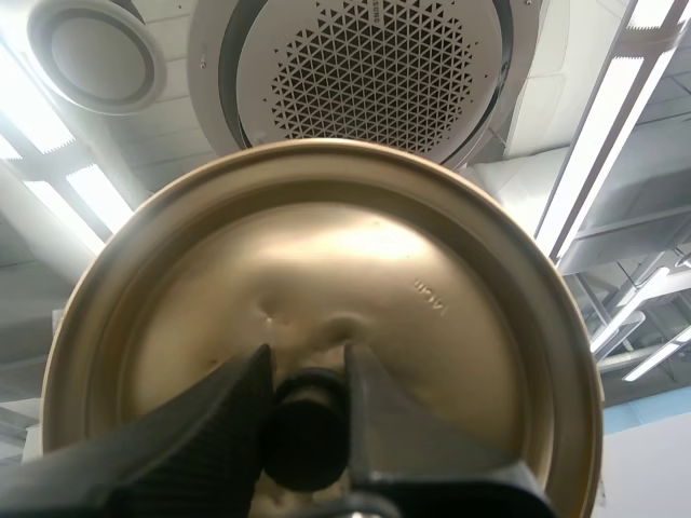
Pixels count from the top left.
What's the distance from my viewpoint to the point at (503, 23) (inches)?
36.2
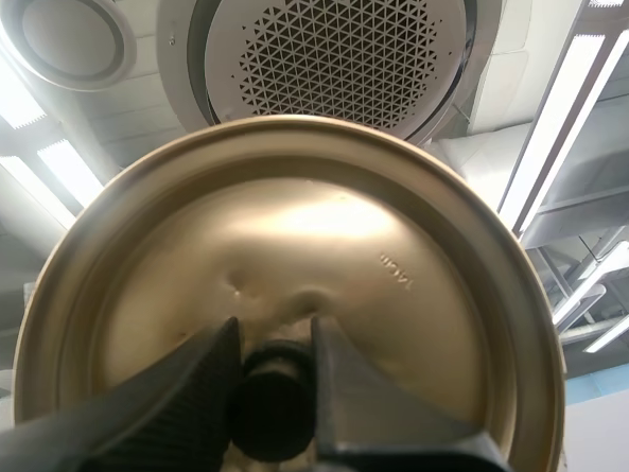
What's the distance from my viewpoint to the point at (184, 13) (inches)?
30.9
